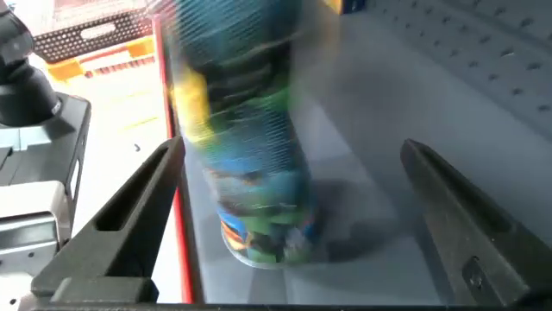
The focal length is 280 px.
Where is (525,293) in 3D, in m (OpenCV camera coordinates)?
(0.056, 0.031, 0.063)

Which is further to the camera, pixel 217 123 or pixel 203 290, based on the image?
pixel 203 290

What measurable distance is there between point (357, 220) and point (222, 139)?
14.6cm

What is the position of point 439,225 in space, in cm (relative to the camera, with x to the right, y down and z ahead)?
(5.6, 2.4, 9.5)

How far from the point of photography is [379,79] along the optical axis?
0.321 m

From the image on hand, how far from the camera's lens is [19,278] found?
0.308 metres

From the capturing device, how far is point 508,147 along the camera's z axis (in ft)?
0.797

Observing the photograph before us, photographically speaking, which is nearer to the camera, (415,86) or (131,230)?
(131,230)

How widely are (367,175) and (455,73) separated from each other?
0.181 m

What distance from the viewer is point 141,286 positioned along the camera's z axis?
61mm

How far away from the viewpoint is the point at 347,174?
0.238 meters

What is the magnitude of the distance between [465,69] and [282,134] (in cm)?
29.1

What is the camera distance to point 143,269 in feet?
0.276

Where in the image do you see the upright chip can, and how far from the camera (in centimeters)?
(250, 173), 11.3 centimeters

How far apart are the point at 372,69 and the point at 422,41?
0.253ft

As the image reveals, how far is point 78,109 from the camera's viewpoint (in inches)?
19.20

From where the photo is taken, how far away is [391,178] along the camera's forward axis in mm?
233

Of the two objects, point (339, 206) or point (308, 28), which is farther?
point (308, 28)
